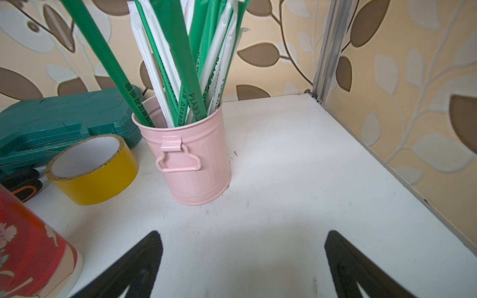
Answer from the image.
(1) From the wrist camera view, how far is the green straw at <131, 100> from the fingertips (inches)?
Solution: approx. 5.5 inches
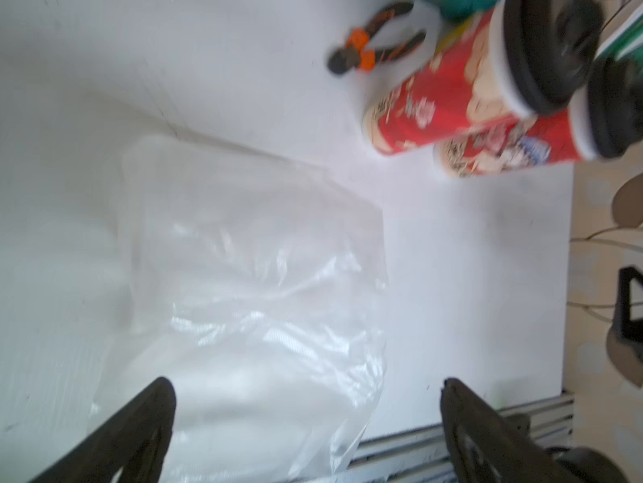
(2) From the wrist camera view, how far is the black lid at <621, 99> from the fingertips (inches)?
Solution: approx. 13.3 inches
